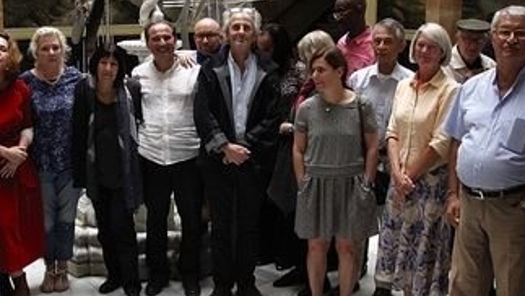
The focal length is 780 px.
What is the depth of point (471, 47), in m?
4.270
